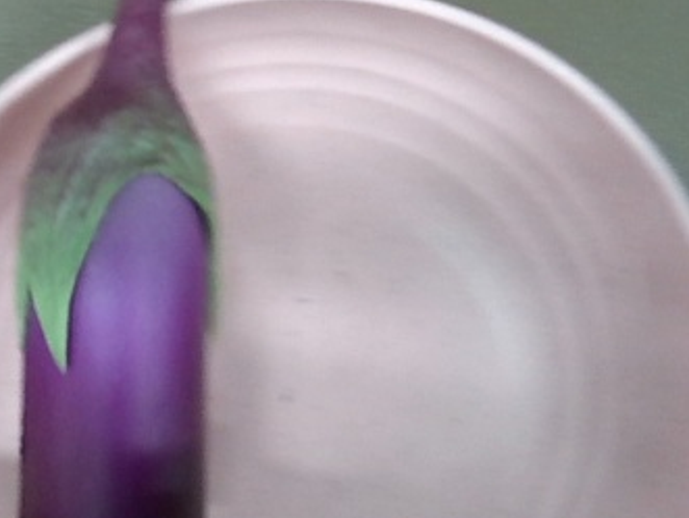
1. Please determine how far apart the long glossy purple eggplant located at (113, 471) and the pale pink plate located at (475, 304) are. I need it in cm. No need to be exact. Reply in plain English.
10 centimeters or so.
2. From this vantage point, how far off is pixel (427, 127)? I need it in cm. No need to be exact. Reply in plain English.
The depth is 18 centimeters.
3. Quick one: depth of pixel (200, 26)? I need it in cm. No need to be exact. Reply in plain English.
Approximately 16 centimeters.
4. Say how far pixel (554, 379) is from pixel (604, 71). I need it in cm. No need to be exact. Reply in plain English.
I get 7 centimeters.
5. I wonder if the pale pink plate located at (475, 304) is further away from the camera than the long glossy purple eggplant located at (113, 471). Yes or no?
Yes
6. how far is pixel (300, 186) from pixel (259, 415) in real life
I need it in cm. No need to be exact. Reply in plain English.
About 5 centimeters apart.
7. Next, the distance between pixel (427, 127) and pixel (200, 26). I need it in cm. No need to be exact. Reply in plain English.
Around 5 centimeters, point to point.
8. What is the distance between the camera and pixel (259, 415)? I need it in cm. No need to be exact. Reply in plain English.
It's 19 centimeters away.
